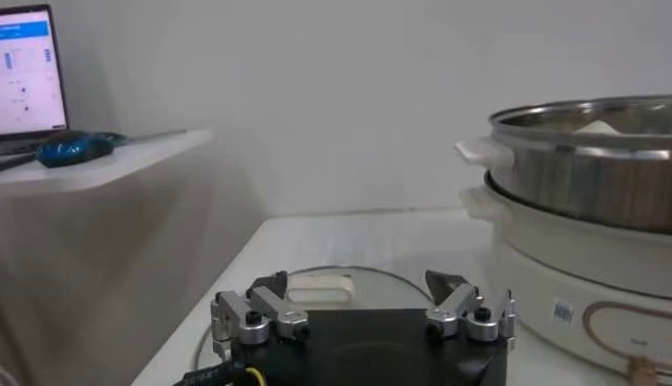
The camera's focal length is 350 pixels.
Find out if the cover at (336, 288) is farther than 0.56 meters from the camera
No.
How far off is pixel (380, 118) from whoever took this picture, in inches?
Roughly 26.7 inches.
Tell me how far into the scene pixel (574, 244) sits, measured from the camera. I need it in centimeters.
Pixel (574, 244) sits about 29.6 centimeters away.
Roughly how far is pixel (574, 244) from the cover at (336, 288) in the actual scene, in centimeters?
That's roughly 22.8 centimeters.
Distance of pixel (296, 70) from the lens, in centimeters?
Estimated at 66.6 centimeters.
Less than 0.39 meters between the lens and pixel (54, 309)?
No.
